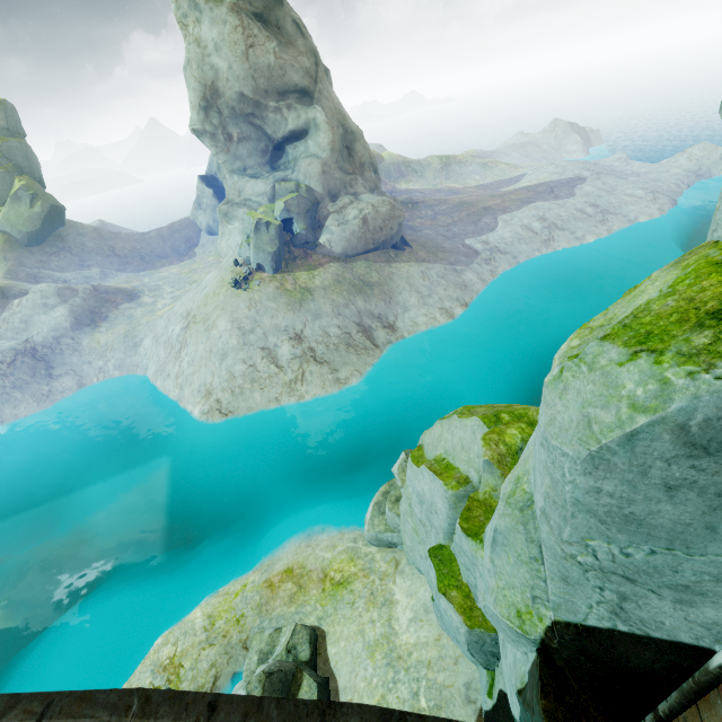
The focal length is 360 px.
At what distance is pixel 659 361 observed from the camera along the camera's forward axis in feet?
7.33

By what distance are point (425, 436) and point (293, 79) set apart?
1402 inches

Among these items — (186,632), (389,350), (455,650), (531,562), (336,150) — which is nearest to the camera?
(531,562)

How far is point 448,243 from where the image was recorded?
38.0 m

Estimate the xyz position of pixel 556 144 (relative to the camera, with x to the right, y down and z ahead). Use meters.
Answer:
(40.36, -44.55, 74.44)

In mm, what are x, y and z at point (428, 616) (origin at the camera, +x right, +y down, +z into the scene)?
(2208, 8405, 11875)

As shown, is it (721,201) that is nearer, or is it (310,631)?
(721,201)

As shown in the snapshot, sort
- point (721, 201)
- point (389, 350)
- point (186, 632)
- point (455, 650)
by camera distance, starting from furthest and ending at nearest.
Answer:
point (389, 350)
point (186, 632)
point (455, 650)
point (721, 201)

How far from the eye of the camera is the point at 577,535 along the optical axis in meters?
3.18

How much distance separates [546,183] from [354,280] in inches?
1381

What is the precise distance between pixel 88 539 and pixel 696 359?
33.0 metres

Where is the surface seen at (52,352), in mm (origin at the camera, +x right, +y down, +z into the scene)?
(-29433, -807, 34438)

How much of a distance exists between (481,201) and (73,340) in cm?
4827

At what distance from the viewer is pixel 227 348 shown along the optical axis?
27.4 m

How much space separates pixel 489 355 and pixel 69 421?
35598 mm

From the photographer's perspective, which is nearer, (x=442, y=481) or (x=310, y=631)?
(x=442, y=481)

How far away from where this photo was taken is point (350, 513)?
1856cm

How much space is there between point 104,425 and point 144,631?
20.6 meters

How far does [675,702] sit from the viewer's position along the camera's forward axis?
2742mm

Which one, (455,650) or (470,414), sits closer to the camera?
(470,414)

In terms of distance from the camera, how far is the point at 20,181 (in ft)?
154

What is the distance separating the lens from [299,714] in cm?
88

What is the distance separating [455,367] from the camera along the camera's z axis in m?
26.9
